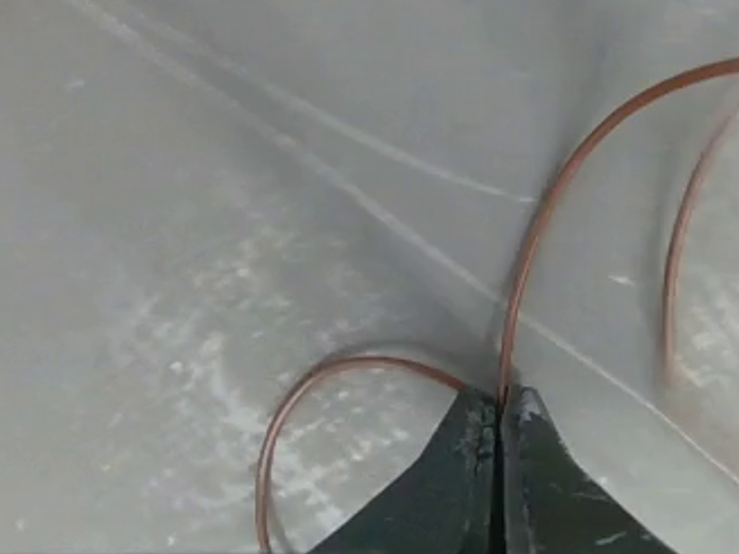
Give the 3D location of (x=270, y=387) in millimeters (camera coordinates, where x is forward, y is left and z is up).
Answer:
(157, 17, -19)

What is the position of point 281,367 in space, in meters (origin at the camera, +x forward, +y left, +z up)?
(0.155, 0.015, -0.016)

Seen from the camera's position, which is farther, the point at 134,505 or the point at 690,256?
the point at 134,505

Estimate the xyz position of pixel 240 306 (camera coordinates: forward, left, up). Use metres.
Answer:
(0.152, 0.021, -0.005)

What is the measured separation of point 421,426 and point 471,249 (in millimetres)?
34

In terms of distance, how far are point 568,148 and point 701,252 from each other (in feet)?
0.09

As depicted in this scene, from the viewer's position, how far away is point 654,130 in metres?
0.13

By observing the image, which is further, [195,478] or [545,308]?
[195,478]

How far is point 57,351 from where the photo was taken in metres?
0.16

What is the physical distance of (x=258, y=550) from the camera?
17.0 cm

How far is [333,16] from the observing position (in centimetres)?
13.2

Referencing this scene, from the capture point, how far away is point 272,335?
153 mm

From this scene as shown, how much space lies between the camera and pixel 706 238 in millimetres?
136

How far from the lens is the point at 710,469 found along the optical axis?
15.1cm

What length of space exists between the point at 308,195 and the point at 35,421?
0.07m

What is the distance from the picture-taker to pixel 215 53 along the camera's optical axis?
137mm

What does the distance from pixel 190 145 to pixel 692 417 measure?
9.5 centimetres

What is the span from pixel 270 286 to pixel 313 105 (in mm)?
31

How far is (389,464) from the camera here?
159 millimetres
